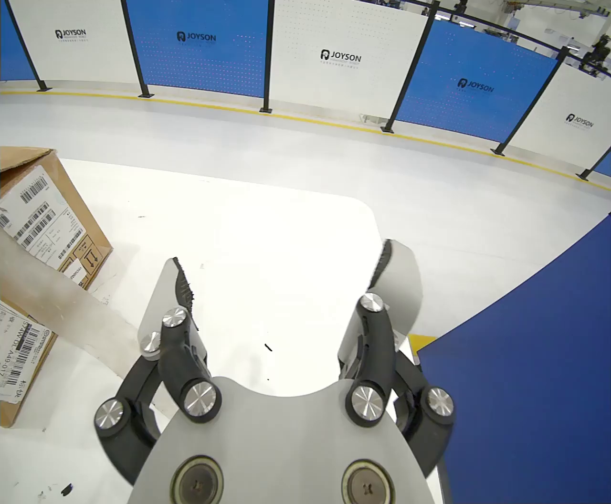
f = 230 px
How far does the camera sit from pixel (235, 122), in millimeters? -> ~2253 millimeters
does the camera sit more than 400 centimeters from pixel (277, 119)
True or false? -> false
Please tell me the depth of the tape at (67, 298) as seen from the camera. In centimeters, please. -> ~24.5 centimeters
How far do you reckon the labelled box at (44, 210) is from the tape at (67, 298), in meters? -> ~0.097 meters
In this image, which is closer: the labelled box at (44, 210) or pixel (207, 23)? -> the labelled box at (44, 210)
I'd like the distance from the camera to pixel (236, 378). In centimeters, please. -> ~25.9 centimeters
